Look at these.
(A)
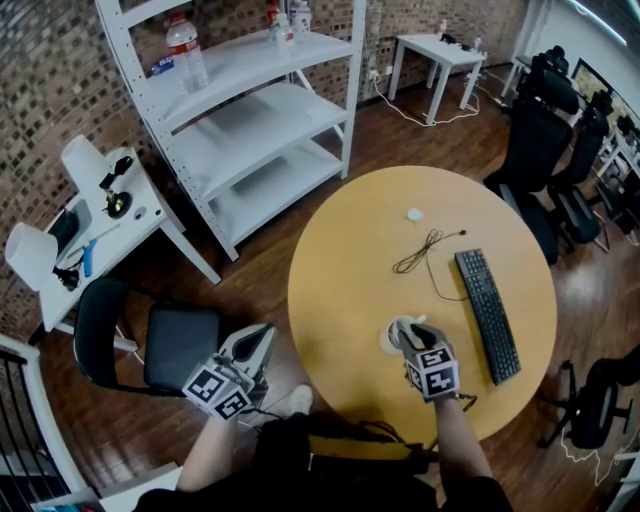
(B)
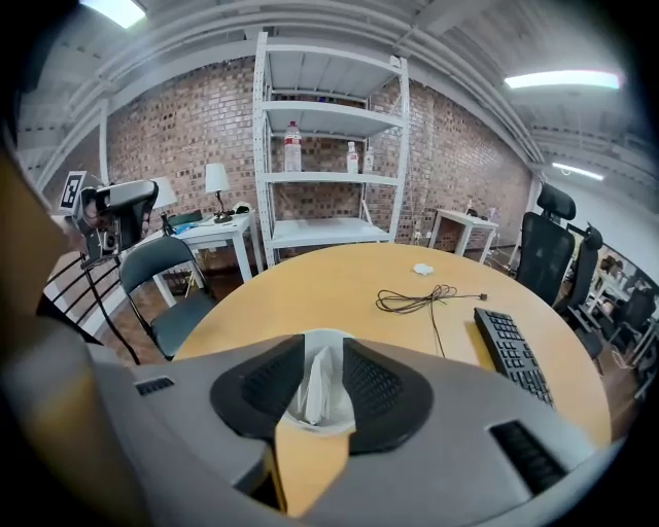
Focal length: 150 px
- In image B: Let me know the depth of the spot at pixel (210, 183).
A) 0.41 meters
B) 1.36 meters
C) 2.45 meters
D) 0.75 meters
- D) 0.75 meters
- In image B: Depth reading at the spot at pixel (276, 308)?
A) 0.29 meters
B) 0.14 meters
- A) 0.29 meters
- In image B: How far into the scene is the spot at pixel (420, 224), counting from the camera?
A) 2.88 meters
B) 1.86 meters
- B) 1.86 meters
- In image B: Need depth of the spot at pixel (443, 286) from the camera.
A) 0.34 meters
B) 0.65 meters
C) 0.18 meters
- A) 0.34 meters
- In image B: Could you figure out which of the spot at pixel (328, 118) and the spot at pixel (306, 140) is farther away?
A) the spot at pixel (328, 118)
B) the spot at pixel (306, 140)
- B) the spot at pixel (306, 140)
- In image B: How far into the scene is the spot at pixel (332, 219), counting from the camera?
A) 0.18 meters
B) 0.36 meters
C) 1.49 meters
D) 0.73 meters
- C) 1.49 meters
